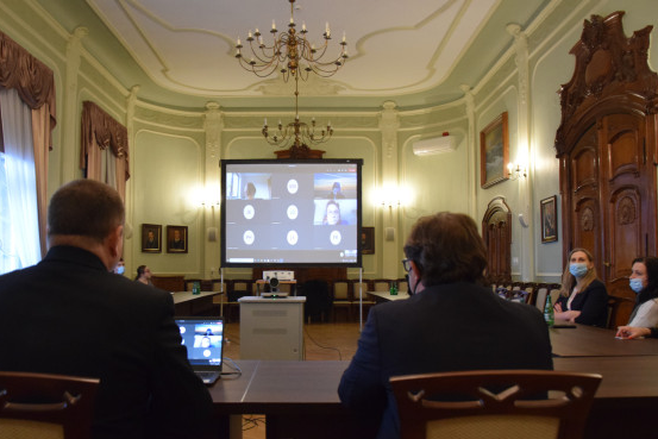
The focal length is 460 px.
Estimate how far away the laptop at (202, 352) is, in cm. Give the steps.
Edges: (208, 318), (208, 385)
Real size ~ 26.4 cm
Size in pixels = 385 - 318 = 67 px
Depth = focal length * real size / size in pixels = 460 * 26.4 / 67 = 181.3 cm
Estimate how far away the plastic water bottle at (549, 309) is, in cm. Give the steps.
Edges: (548, 294), (550, 327)
Real size ~ 21.9 cm
Size in pixels = sqrt((550 - 548)**2 + (327 - 294)**2) = 33 px
Depth = focal length * real size / size in pixels = 460 * 21.9 / 33 = 305.3 cm
